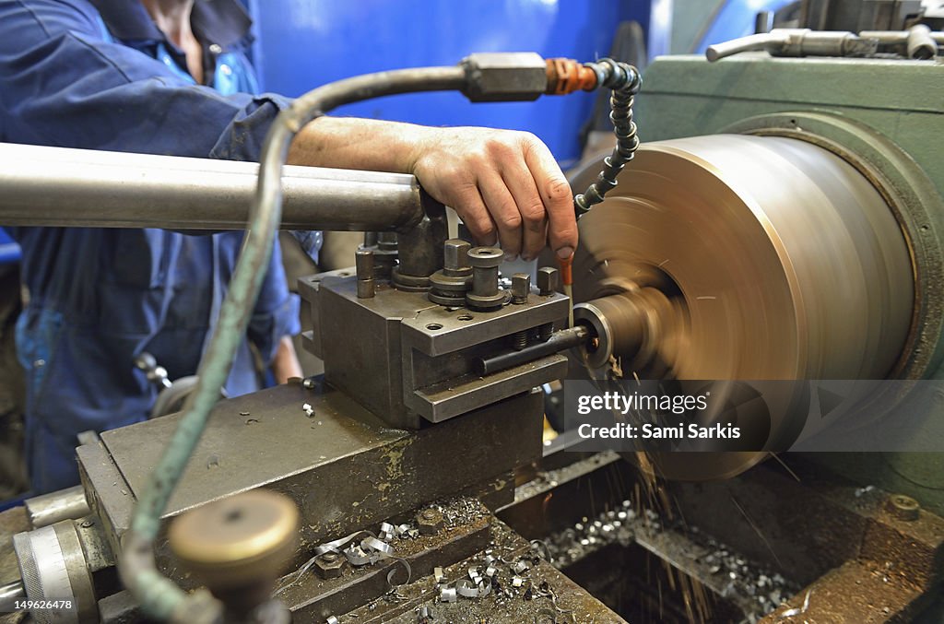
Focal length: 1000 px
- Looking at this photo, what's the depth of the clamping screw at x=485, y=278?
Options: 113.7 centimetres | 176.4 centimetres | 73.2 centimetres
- 73.2 centimetres
